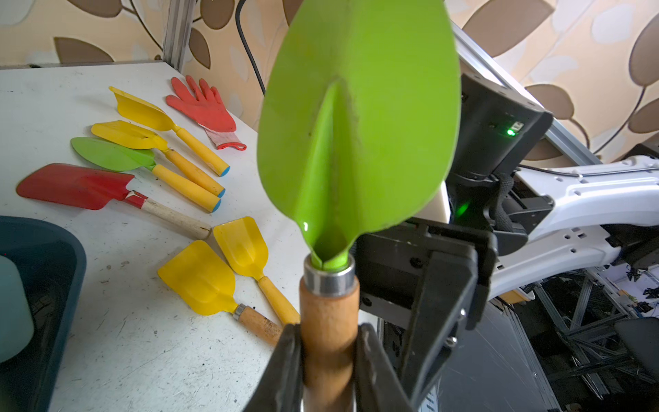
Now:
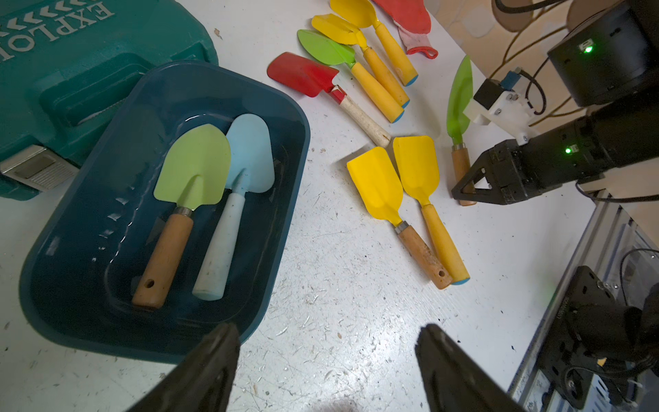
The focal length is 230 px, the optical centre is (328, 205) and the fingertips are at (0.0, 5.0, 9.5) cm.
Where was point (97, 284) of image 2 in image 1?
out of view
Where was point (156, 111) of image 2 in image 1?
out of view
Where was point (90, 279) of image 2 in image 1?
out of view
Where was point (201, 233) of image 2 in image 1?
out of view
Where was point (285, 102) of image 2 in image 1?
[32, 227]
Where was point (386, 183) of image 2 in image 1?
[214, 273]
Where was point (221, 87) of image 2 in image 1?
out of view
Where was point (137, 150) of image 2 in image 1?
out of view
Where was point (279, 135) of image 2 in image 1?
[36, 267]
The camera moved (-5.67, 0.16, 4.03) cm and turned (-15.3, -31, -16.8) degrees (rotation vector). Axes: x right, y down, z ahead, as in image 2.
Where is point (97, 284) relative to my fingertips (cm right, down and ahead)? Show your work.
Same point in image 1: out of view, so can't triangulate
Estimated depth ~ 20.3 cm
Right of the camera ~ -20.5 cm
Down from the camera ~ 6.6 cm
Offset = (right, down, depth) - fingertips = (-20.5, 6.6, 20.3) - (0.0, 5.0, 9.5) = (-20.5, 1.6, 10.8) cm
Between the fingers? no
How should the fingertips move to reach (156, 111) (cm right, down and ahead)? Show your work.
Same point in image 1: out of view, so can't triangulate
Estimated depth ~ 23.2 cm
Right of the camera ~ -17.4 cm
Down from the camera ~ -8.9 cm
Offset = (right, down, depth) - fingertips = (-17.4, -8.9, 23.2) - (0.0, 5.0, 9.5) = (-17.4, -13.9, 13.7) cm
Between the fingers? no
